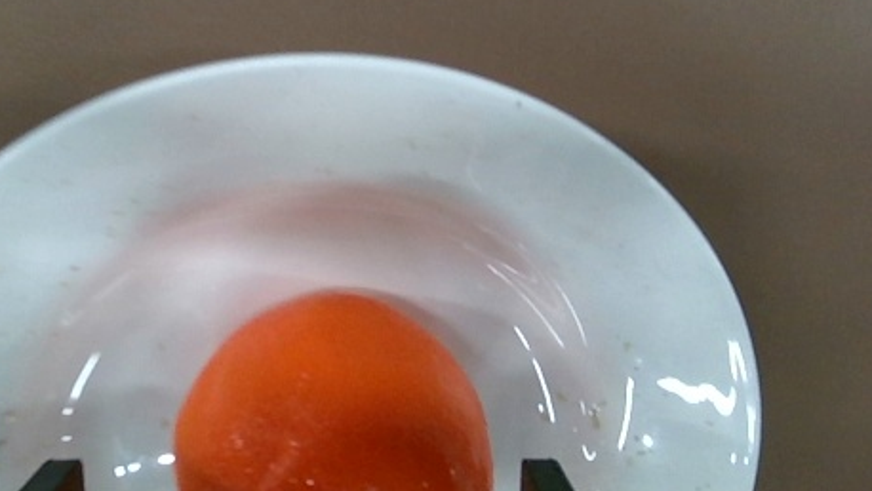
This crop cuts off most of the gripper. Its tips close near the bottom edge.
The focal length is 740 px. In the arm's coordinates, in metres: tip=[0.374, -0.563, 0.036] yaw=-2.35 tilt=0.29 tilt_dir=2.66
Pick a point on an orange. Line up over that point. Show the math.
Orange: at (334, 455)
Spot straight below the gripper: (304, 475)
Error right in the picture ≈ 0.006 m
Error up in the picture ≈ 0.016 m
Picture right, in the arm's axes = (cos(yaw), sin(yaw)) = (cos(-2.35), sin(-2.35)) = (-0.703, -0.711)
Picture up, in the arm's axes = (-sin(yaw), cos(yaw)) = (0.711, -0.703)
Move = error right × picture right + error up × picture up = 0.006 × (-0.703, -0.711) + 0.016 × (0.711, -0.703) = (0.007, -0.016) m
Goal = tip + move = (0.374, -0.563) + (0.007, -0.016) = (0.381, -0.579) m
Length of the move = √(0.007² + (-0.016)²) = 0.017 m
Lined up before the move (within 0.02 m)? 0.017 < 0.02, so yes
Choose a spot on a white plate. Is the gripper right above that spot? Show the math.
White plate: at (42, 322)
Spot straight below the gripper: (304, 475)
Error right in the picture ≈ -0.061 m
Error up in the picture ≈ 0.025 m
Picture right, in the arm's axes = (cos(yaw), sin(yaw)) = (cos(-2.35), sin(-2.35)) = (-0.703, -0.711)
Picture up, in the arm's axes = (-sin(yaw), cos(yaw)) = (0.711, -0.703)
Move = error right × picture right + error up × picture up = -0.061 × (-0.703, -0.711) + 0.025 × (0.711, -0.703) = (0.061, 0.026) m
Goal = tip + move = (0.374, -0.563) + (0.061, 0.026) = (0.435, -0.537) m
Length of the move = √(0.061² + 0.026²) = 0.066 m
Lined up (within 0.02 m)? 0.066 ≥ 0.02, so no
